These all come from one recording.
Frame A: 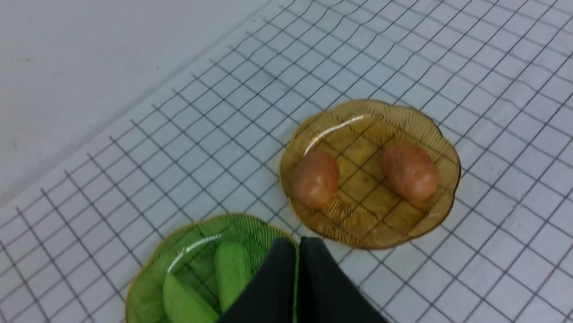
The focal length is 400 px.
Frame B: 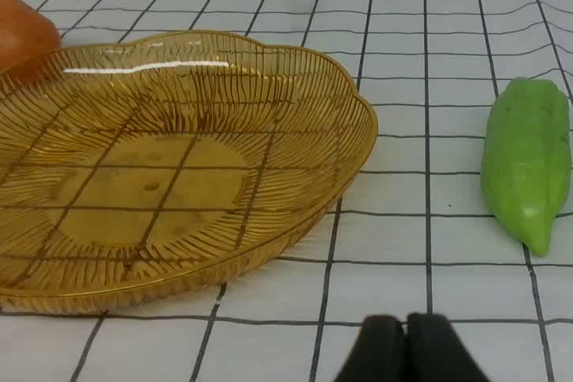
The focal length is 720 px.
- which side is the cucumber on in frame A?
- Left
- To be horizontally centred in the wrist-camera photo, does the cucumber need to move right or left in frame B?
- Left
